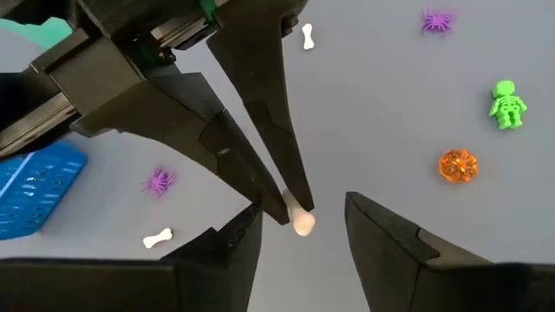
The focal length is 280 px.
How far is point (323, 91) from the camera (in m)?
0.244
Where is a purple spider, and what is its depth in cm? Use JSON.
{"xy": [159, 183], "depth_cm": 25.9}
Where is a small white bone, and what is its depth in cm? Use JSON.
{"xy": [151, 241], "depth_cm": 24.2}
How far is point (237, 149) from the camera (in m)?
0.103
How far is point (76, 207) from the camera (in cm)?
27.8
